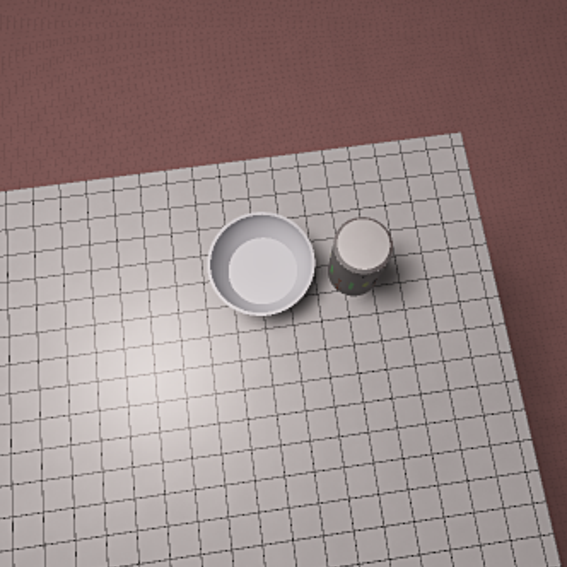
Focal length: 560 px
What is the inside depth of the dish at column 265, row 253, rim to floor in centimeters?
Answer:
3.7
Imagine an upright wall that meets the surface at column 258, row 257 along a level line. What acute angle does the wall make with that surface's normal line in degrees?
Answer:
0
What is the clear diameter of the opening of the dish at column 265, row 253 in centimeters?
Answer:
12.5
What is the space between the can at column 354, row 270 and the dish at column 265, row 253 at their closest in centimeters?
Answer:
1.8
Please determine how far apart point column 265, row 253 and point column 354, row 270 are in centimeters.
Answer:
16.0
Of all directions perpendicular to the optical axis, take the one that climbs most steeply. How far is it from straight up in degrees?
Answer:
76
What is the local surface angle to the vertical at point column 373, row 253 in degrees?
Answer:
90
